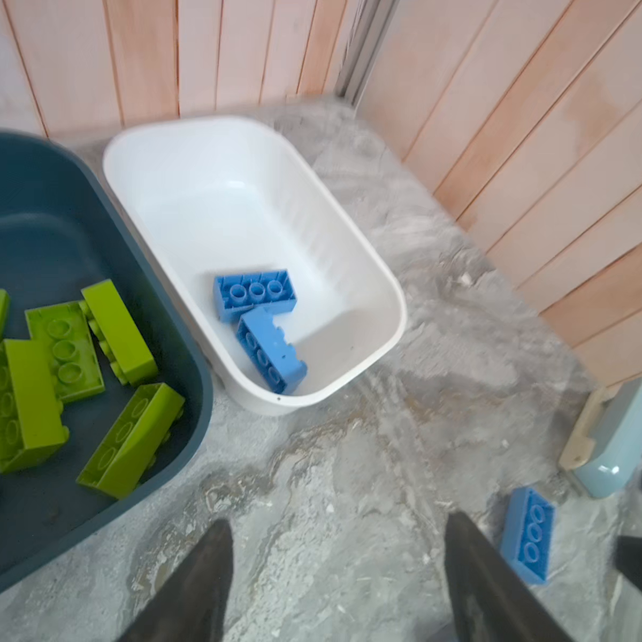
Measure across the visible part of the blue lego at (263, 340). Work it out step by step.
Physical span ≈ 6.6 cm
Endpoints: (245, 313), (295, 387)
Span in pixels = sqrt((295 - 245)^2 + (387 - 313)^2) = 89 px
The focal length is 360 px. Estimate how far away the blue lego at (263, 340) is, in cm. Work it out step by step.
Distance from the camera = focal length * physical span / span in pixels = 360 * 6.6 / 89 = 26.7 cm
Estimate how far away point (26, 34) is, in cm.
28.1
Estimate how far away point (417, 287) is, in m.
0.42
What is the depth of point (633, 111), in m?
0.39
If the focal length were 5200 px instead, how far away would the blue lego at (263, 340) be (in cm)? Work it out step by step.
Distance from the camera = focal length * physical span / span in pixels = 5200 * 6.6 / 89 = 385.6 cm
